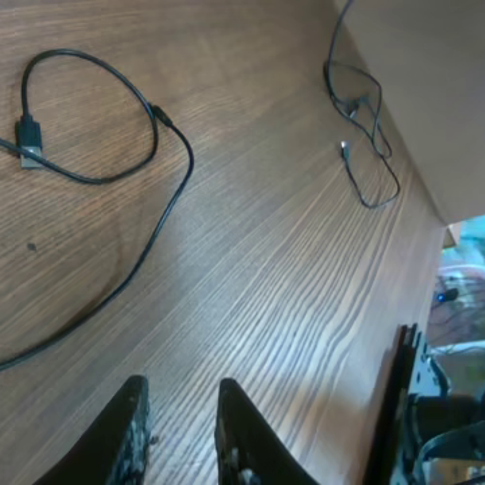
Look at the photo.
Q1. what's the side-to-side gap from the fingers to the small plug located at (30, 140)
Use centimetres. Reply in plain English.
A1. Measured left/right from the fingertips, the small plug located at (30, 140) sits 9.7 cm left.

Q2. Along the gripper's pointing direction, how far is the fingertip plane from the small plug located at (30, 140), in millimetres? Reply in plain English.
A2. The forward distance from the fingertips along the gripper's axis to the small plug located at (30, 140) is 199 mm.

